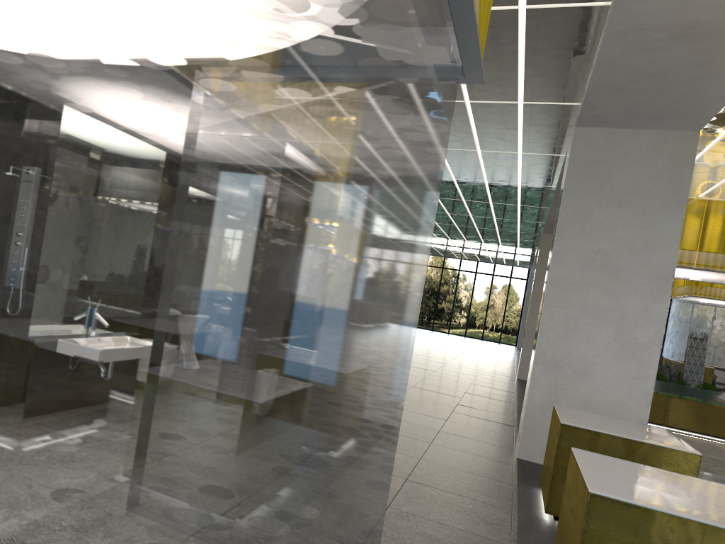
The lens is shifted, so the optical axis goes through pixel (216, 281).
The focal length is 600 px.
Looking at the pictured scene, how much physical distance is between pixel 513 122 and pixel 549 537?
8.06m

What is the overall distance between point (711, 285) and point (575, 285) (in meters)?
19.7

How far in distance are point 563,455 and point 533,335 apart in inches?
664

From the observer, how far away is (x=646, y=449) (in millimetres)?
6457

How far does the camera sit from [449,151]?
47.7 feet

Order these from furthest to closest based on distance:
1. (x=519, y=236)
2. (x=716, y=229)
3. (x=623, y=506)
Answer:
1. (x=519, y=236)
2. (x=716, y=229)
3. (x=623, y=506)

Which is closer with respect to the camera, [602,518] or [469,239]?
[602,518]

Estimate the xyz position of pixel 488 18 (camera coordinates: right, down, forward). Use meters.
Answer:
(1.91, -1.84, 4.23)

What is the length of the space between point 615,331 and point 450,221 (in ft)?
60.2

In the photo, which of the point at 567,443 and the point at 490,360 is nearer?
the point at 567,443

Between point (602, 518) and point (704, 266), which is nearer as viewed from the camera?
point (602, 518)

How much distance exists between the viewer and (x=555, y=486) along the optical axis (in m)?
6.81

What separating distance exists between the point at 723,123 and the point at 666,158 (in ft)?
6.26

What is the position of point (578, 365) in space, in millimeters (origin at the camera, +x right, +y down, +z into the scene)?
(5646, 1317, 9403)

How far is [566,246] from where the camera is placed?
9.55m

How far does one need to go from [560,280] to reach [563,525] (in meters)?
5.52

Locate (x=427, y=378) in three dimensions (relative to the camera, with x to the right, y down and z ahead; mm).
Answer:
(6248, 2870, 17813)

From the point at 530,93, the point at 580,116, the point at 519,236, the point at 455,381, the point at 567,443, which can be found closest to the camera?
the point at 567,443

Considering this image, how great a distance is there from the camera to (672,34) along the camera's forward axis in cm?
620

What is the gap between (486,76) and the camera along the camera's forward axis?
31.2 feet

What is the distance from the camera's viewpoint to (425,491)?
7.22 metres

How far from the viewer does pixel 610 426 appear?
278 inches

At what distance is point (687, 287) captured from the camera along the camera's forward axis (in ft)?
80.5
